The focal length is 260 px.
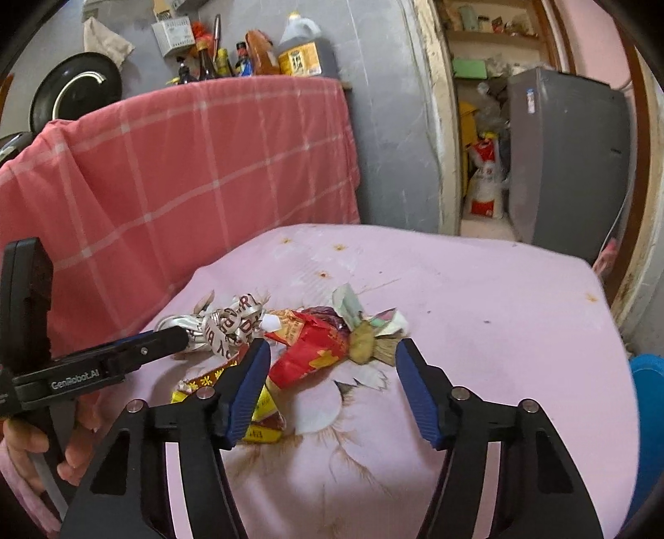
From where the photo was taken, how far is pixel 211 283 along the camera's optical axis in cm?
25.2

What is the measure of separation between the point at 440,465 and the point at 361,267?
0.190 meters

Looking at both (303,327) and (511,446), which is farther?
(303,327)

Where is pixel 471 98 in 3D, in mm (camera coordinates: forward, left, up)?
(1043, -827, 1042)

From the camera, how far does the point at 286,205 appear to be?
0.422m

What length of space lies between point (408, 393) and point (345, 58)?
2.332ft

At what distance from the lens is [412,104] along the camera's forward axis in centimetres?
48.7

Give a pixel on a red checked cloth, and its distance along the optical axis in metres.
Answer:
(187,174), 0.251 metres

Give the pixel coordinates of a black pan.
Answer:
(75, 95)

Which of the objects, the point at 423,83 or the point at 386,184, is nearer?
the point at 423,83

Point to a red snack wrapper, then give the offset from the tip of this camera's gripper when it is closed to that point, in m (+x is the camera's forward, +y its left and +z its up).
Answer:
(316,353), offset (0.005, 0.008, -0.005)

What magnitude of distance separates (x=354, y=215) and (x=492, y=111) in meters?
1.255

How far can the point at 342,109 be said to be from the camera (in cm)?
48.8

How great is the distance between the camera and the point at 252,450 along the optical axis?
0.354 ft

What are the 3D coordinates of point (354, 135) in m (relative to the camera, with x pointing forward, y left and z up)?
(0.600, -0.065, 0.373)

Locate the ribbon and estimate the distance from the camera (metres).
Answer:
(233, 324), 0.158 metres

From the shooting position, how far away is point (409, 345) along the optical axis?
0.108 meters

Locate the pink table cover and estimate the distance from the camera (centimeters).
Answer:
[498,315], 15.5 centimeters

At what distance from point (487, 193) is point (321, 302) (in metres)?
1.461

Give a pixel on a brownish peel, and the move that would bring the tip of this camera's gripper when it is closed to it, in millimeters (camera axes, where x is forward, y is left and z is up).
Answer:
(363, 342), offset (24, -20, -4)

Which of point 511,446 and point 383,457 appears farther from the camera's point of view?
point 383,457

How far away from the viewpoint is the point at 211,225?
0.309 m

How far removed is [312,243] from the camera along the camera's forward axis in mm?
289
